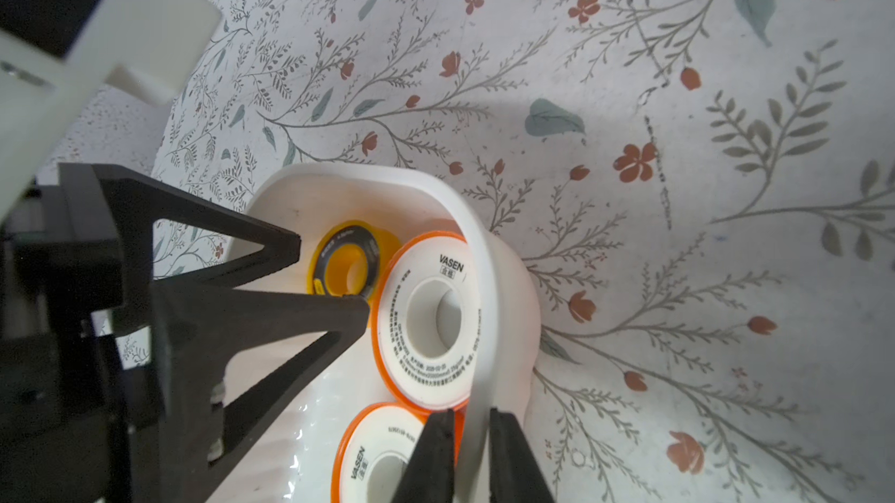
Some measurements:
> Is the roll @ x=427, y=305 rightward of where the gripper currently is?
No
> What distance separates the roll @ x=427, y=305 from the camera?
The camera is 16.7 cm from the roll @ x=427, y=305.
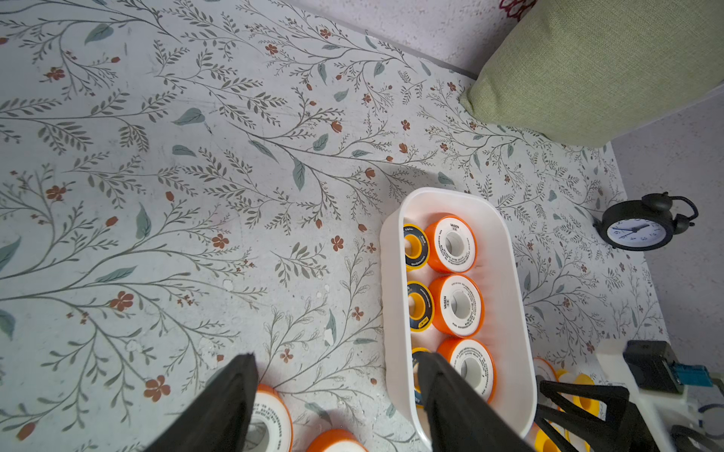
> Is the shallow white plastic storage tub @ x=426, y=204 rightward of where the gripper currently is?
Yes
> What distance separates the shallow white plastic storage tub from the camera?
The camera is 31.7 cm from the shallow white plastic storage tub.
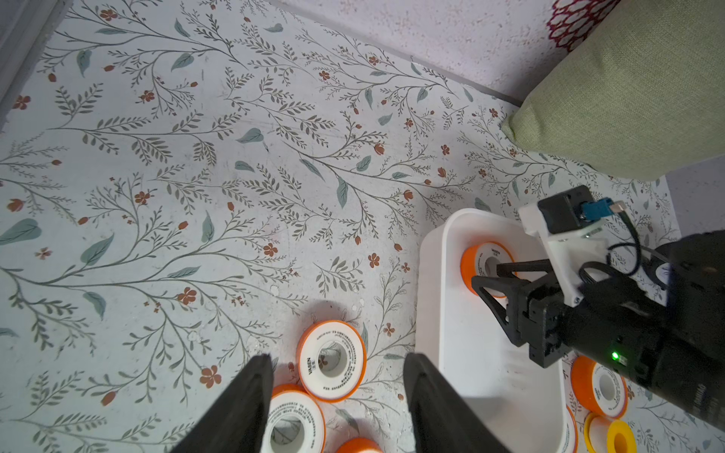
> Is the roll @ x=330, y=348 rightward of where the gripper currently is?
No
> What distance separates the roll @ x=330, y=348 from the camera?
The camera is 26.8 cm from the roll @ x=330, y=348.
